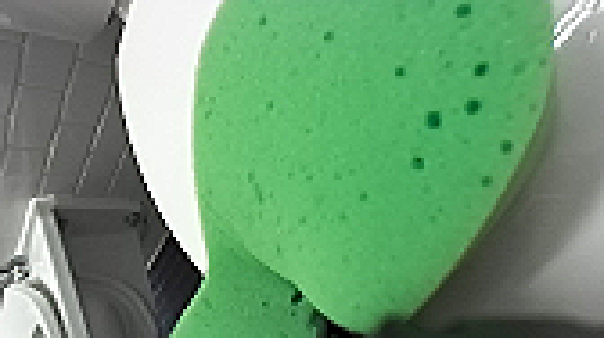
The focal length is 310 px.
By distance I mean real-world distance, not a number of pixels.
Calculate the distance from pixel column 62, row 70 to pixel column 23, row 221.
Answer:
The real-world distance between pixel column 62, row 70 and pixel column 23, row 221 is approximately 45 centimeters.
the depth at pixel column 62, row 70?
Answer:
Pixel column 62, row 70 appears at a camera distance of 61 centimeters.
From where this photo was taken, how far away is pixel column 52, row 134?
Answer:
The camera sees pixel column 52, row 134 at a depth of 69 centimeters.
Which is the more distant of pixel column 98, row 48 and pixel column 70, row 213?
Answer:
In terms of distance to the camera, between pixel column 98, row 48 and pixel column 70, row 213 the larger belongs to pixel column 70, row 213.
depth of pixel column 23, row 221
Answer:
The camera is separated from pixel column 23, row 221 by 80 centimeters.
